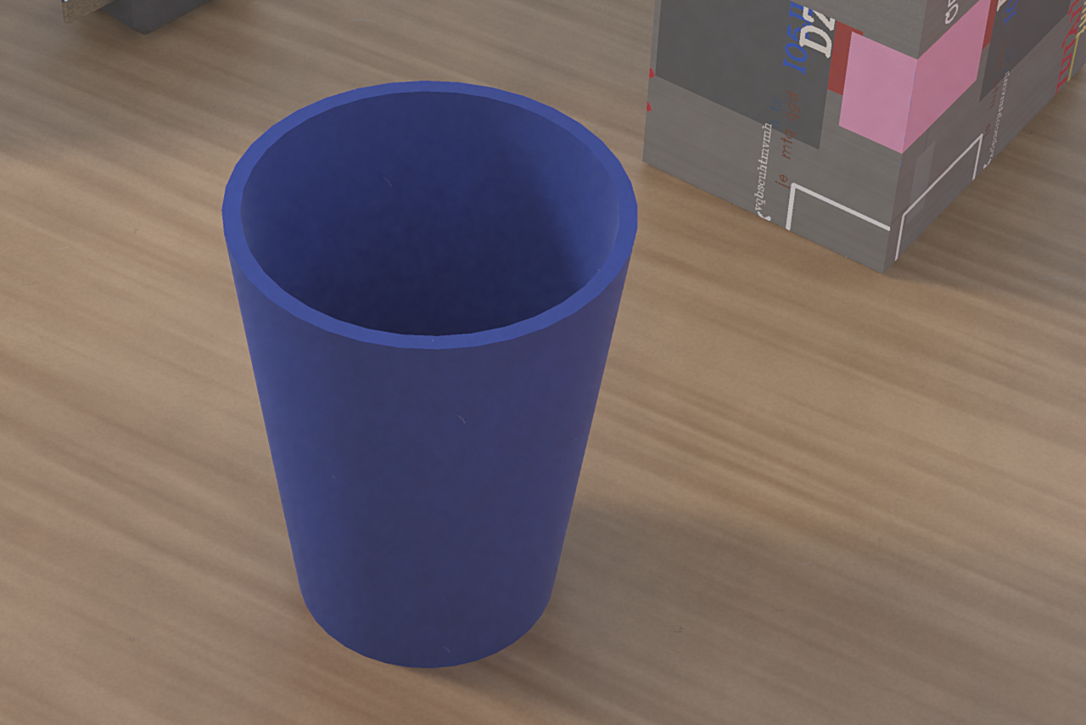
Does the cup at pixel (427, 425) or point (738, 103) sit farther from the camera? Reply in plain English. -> It's point (738, 103).
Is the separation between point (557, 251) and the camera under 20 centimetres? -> nope
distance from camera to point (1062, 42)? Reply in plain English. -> 60.4 centimetres, roughly.
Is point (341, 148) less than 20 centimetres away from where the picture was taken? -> nope
